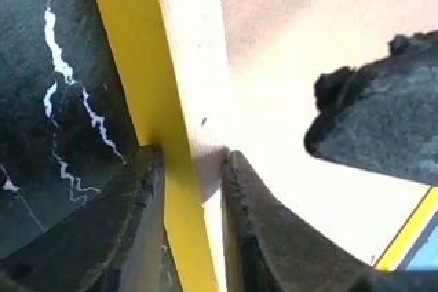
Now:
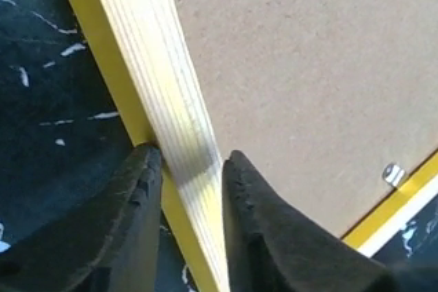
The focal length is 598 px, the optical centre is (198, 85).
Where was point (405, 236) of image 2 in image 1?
out of view
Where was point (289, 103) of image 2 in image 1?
out of view
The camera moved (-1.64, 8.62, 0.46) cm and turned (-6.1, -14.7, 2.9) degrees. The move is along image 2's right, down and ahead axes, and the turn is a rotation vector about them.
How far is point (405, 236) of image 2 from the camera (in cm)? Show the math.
Match in image 1: out of view, so can't triangulate
Depth by eye ≈ 32.1 cm
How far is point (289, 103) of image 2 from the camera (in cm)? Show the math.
Match in image 1: out of view, so can't triangulate
Depth by eye ≈ 19.3 cm
